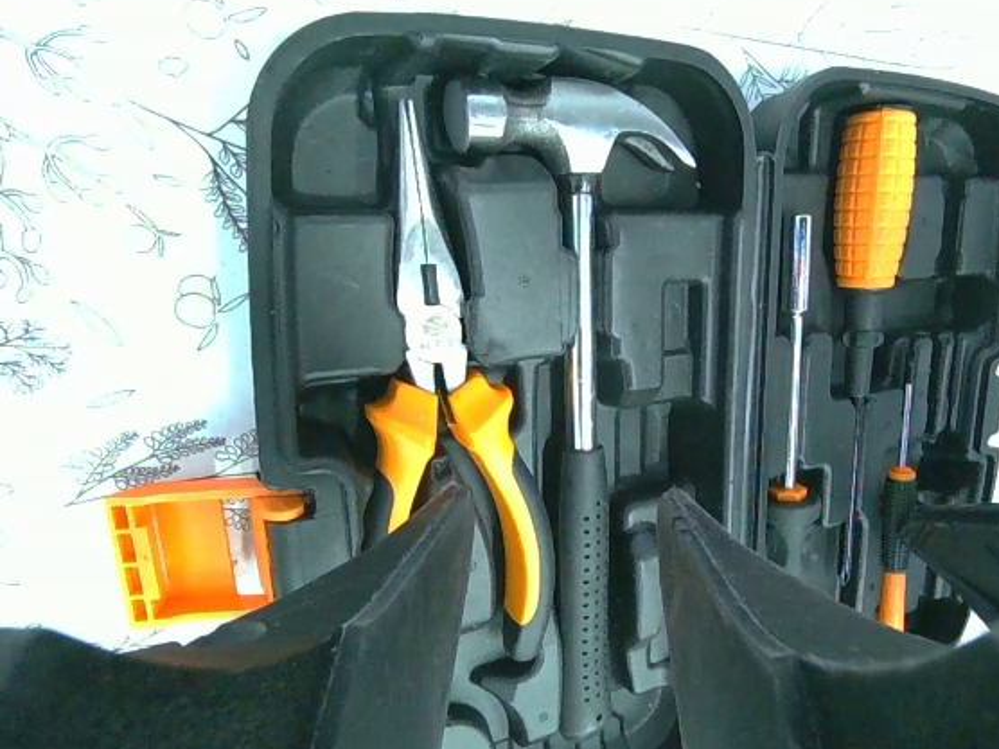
Turning the camera which way, right or left, would succeed in moving the screwdriver at pixel (881, 139) toward the centre of the frame? -> right
Scanning the photo from the right edge inward, does the hammer at pixel (568, 121) show up later than the screwdriver at pixel (881, 139)? -> yes
Gust hitting the black tool case at pixel (692, 342) on its outward-facing side: would it move right or left in the photo? -> left
